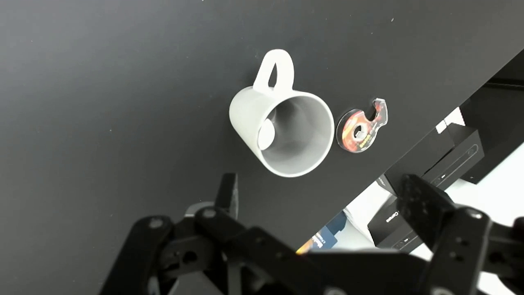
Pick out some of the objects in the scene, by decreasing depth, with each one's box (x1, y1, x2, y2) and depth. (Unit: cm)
- black box: [368, 124, 484, 252], 80.4 cm
- black box: [377, 128, 454, 195], 74.3 cm
- white mug: [229, 50, 334, 177], 37.7 cm

